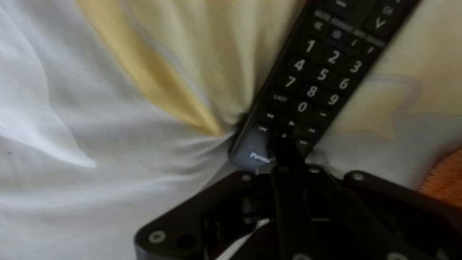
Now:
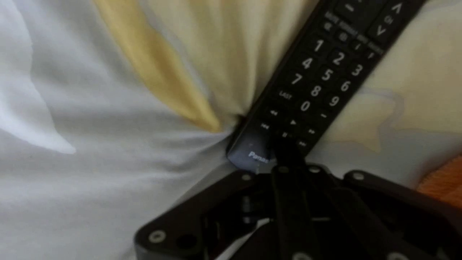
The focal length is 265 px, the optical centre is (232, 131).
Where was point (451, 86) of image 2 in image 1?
out of view
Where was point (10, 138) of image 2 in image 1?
[43, 156]
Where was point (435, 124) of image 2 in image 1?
[455, 106]
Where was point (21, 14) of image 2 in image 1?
[30, 47]
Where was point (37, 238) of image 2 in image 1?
[79, 237]
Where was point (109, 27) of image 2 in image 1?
[107, 48]
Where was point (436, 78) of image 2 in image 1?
[455, 55]
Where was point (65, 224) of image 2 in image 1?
[99, 225]
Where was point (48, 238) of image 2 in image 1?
[88, 237]
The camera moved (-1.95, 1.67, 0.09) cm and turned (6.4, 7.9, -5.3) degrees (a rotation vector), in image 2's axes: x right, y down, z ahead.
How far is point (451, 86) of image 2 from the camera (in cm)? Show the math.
In image 1: out of view, so can't triangulate
Depth by eye ≈ 14.2 cm
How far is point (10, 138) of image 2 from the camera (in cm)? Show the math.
In image 1: (43, 156)
Lens distortion: small
Without the rotation = (43, 156) rotated by (-6.4, -7.9, 5.3) degrees = (-25, 169)
Shift in x = -25 - 10 = -35 px
Pixels from centre = -25 - 232 = -257 px
Depth = (focal length × move right - pixels from centre × move ahead) / shift = (265 × (-1.95) - (-257) × 0.09) / (-35) = (-516.75 - (-23.13)) / (-35) = -493.62 / (-35) = 14.1 cm
